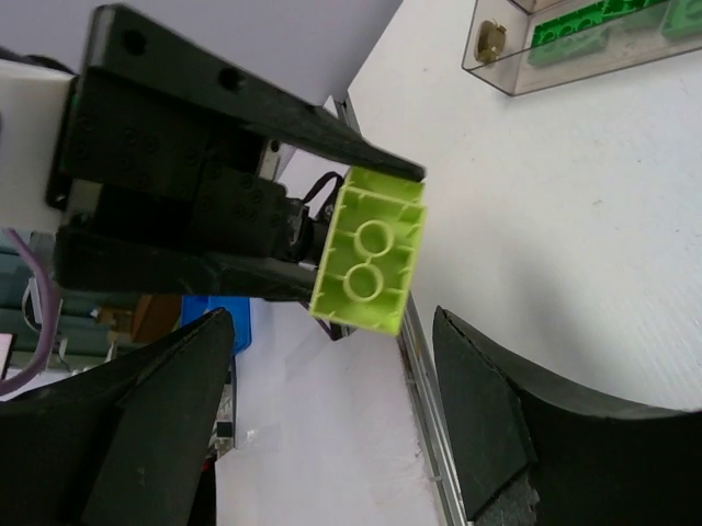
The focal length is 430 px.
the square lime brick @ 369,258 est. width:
3.2 cm
